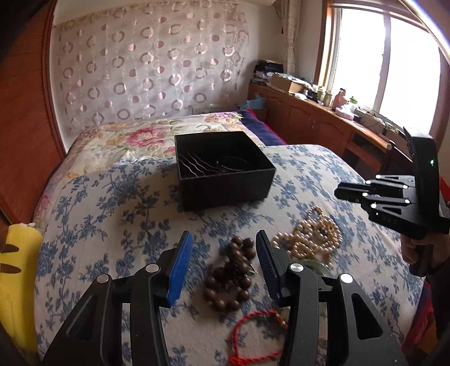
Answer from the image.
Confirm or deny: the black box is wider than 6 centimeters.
yes
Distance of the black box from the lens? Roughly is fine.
22 centimeters
